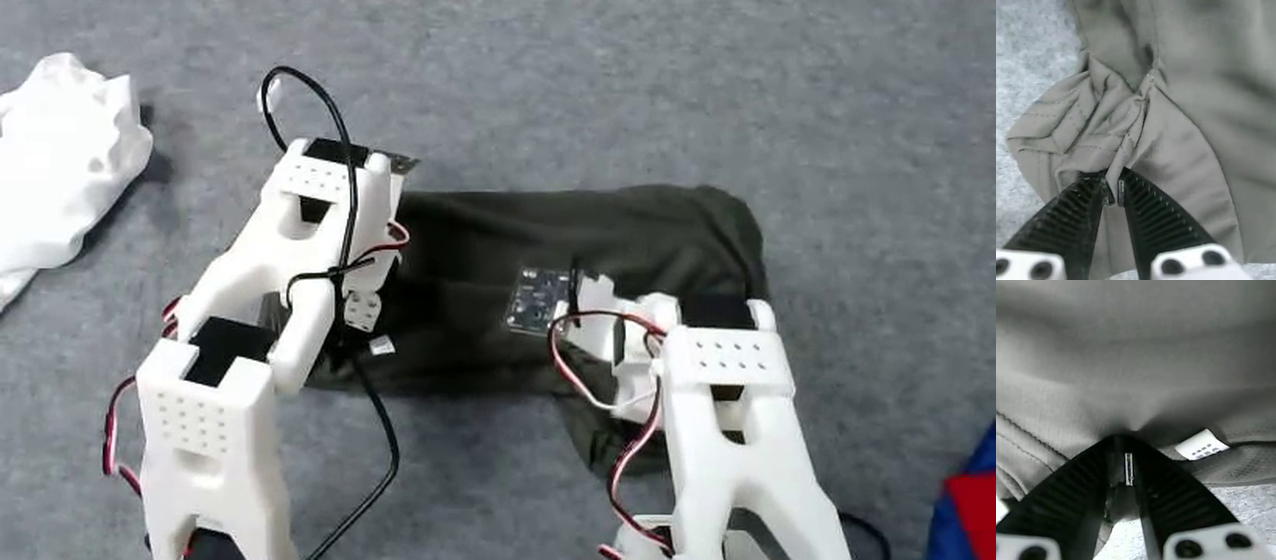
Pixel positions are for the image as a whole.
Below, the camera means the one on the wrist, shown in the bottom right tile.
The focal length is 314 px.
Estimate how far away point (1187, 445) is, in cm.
14.6
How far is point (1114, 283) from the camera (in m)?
0.10
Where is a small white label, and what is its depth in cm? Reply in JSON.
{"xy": [1201, 446], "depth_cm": 14.5}
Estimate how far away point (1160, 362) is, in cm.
11.6
